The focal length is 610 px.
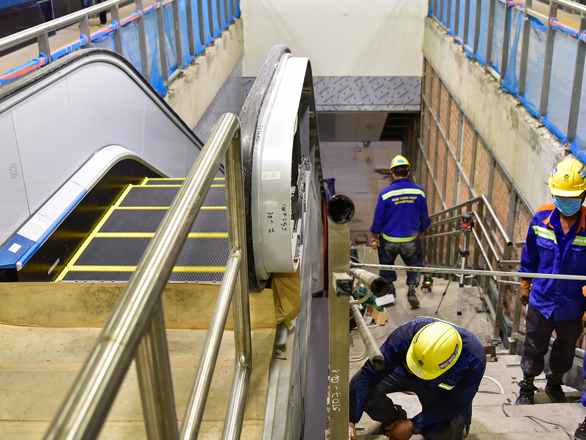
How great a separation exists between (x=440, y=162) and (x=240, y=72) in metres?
4.81

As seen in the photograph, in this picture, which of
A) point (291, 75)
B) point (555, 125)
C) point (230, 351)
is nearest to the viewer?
point (230, 351)

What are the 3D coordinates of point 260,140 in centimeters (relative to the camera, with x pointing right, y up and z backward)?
(-14, 34, -260)

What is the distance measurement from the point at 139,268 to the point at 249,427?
4.10 feet

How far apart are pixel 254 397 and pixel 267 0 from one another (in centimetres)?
1207

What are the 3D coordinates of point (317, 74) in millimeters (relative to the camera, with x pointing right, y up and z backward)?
(557, 3324, -13756)

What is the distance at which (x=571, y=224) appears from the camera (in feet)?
12.2

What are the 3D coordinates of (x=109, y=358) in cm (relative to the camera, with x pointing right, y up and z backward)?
(-26, -20, -89)

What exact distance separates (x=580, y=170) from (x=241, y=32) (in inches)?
421

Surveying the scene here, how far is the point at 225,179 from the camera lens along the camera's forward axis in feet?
6.71

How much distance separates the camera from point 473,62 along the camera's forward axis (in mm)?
8204

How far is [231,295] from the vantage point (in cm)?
181

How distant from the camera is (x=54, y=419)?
0.80 m

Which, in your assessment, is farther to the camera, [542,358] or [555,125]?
[555,125]

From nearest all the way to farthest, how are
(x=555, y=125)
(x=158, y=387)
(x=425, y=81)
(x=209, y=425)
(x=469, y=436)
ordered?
(x=158, y=387) < (x=209, y=425) < (x=469, y=436) < (x=555, y=125) < (x=425, y=81)

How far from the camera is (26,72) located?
395 centimetres

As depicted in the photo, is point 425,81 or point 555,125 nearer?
point 555,125

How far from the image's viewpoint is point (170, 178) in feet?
17.9

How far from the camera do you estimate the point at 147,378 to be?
3.56ft

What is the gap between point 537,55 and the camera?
5743 mm

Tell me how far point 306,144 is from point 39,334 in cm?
294

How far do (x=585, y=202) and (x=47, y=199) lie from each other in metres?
3.72

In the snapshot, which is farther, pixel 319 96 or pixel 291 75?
pixel 319 96
